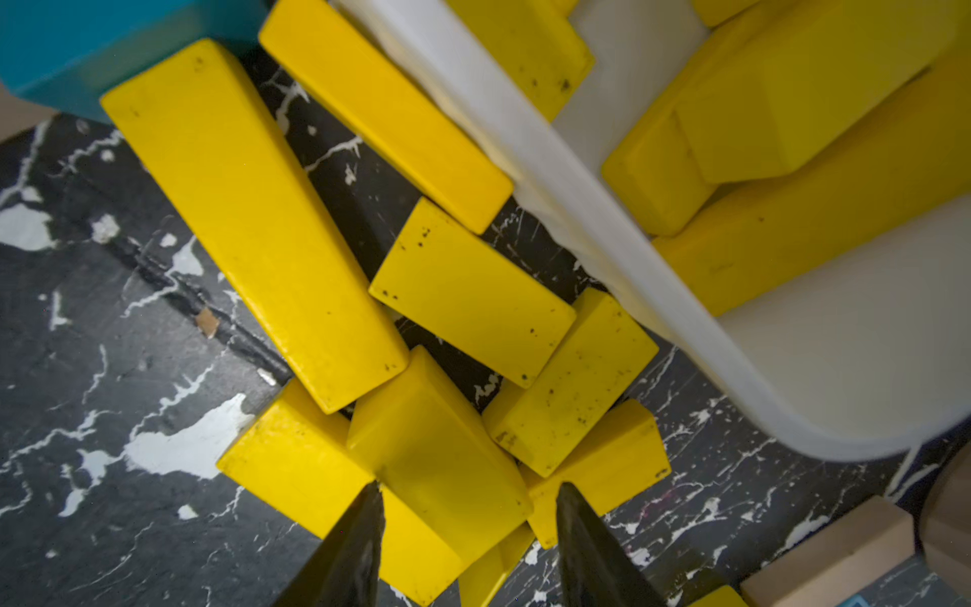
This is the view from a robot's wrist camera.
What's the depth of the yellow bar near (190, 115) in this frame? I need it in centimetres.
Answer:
roughly 7.9 cm
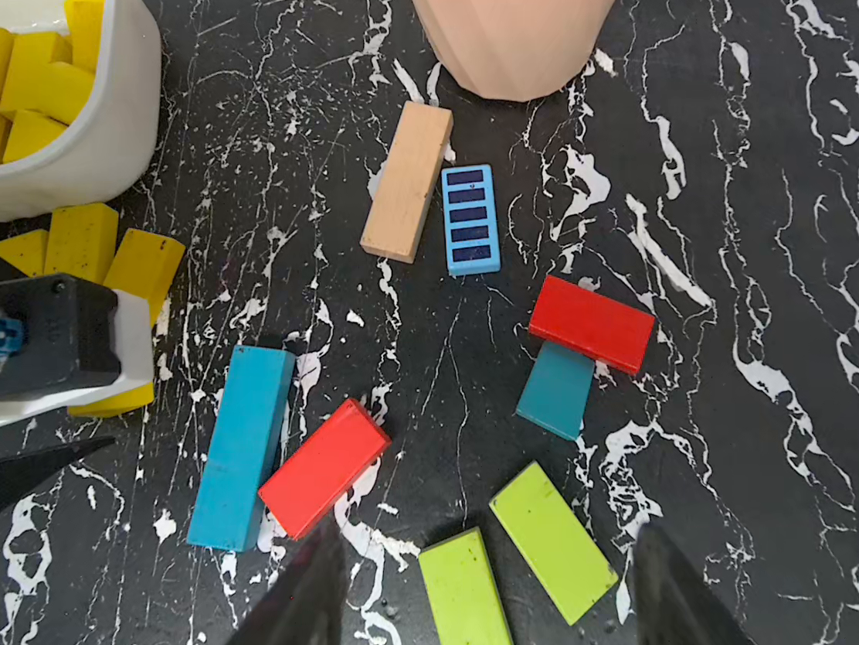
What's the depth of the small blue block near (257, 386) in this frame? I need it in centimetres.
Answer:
roughly 26.9 cm
